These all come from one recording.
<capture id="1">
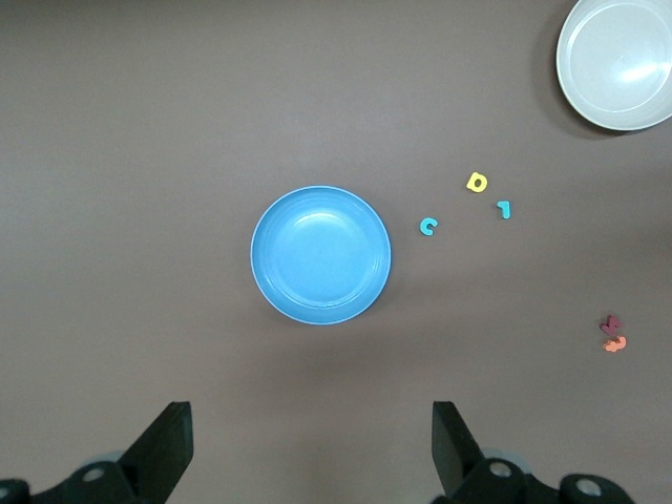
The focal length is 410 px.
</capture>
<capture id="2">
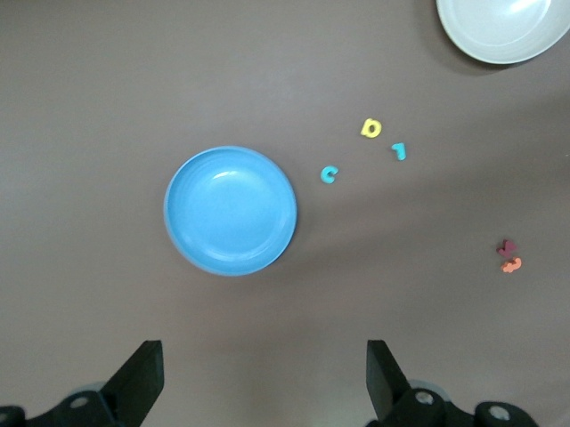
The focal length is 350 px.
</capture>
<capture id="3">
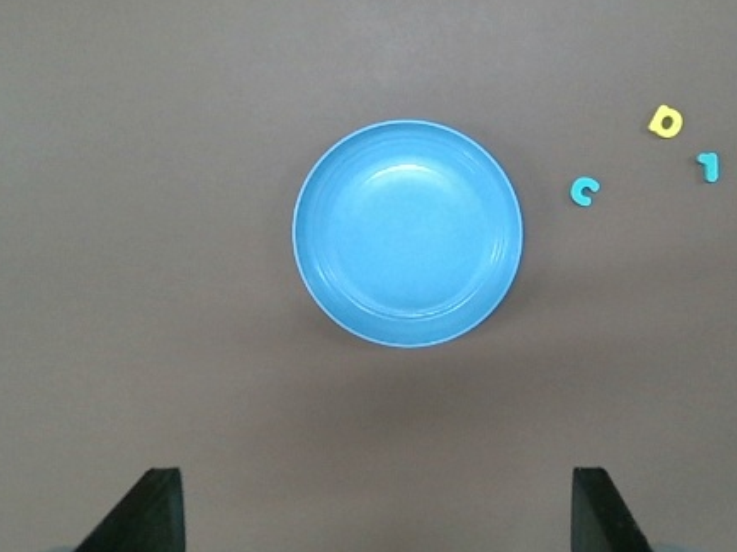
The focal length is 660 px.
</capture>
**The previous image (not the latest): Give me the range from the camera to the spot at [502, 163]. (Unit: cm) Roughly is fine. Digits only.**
53

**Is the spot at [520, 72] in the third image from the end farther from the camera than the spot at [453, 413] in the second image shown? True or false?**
True

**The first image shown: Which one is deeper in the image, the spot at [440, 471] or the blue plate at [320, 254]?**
blue plate at [320, 254]

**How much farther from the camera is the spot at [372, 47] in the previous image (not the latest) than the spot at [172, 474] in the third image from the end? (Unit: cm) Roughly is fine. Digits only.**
36

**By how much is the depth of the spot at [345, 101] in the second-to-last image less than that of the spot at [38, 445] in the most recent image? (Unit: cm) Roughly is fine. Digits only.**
15

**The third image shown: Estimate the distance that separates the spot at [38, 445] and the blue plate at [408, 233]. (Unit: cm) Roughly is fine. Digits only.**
41

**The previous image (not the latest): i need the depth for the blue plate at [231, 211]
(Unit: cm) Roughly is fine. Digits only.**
54

